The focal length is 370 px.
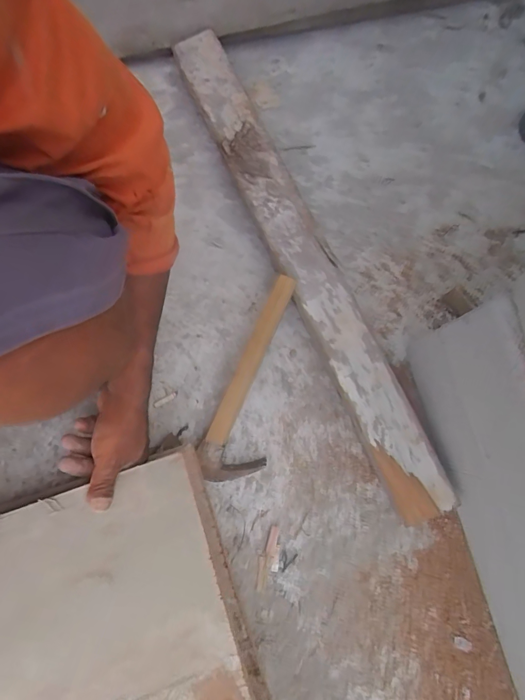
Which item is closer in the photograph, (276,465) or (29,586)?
(29,586)

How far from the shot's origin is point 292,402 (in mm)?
486

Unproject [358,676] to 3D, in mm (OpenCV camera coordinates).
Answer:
(110, 372, 425)

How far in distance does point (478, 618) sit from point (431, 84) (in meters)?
0.749

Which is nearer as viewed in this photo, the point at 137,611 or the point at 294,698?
the point at 137,611

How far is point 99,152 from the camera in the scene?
20.0 cm

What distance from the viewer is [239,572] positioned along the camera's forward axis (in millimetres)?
452

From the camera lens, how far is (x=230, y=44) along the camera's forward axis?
0.581 metres

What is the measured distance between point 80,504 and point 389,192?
0.562m

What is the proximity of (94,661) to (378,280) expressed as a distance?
52.7cm

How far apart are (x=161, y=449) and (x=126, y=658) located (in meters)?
0.195

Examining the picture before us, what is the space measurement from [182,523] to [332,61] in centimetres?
69.6

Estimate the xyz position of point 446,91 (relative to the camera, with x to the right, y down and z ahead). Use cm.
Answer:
(28.7, -40.3, 58.0)

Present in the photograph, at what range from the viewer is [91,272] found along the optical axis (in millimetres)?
160

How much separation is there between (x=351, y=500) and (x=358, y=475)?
3.2 cm

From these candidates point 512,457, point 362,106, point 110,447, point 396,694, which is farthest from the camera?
point 362,106

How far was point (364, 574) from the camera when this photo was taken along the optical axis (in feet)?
1.469

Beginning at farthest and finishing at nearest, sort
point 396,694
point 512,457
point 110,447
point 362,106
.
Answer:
point 362,106, point 396,694, point 110,447, point 512,457

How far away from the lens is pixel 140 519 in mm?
378

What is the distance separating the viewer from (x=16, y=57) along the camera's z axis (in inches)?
5.84

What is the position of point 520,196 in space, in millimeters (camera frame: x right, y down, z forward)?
(377, -224, 544)

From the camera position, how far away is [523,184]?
550 millimetres

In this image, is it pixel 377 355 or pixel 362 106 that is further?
pixel 362 106
